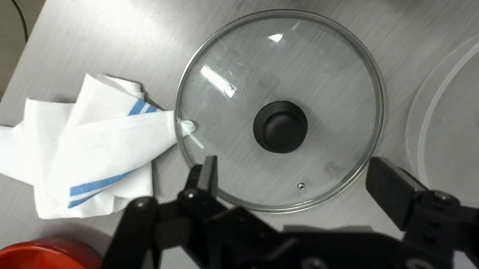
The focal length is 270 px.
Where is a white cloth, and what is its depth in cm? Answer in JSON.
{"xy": [82, 147], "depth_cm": 29.7}
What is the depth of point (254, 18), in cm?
29.8
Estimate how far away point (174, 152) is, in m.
0.348
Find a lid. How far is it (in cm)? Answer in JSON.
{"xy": [292, 133], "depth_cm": 27.8}
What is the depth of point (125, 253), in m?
0.083
